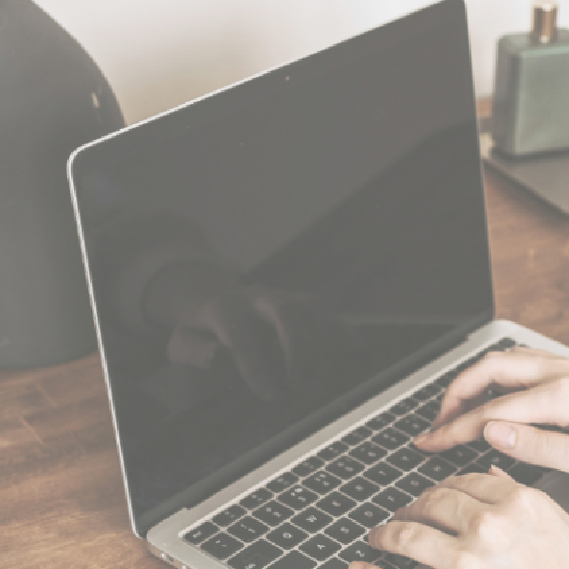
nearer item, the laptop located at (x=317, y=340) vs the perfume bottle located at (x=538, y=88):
The laptop.
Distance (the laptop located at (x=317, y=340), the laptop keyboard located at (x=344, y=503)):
97 millimetres.
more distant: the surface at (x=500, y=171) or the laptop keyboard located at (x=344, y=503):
The surface at (x=500, y=171).
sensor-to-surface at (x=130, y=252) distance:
1051 millimetres.
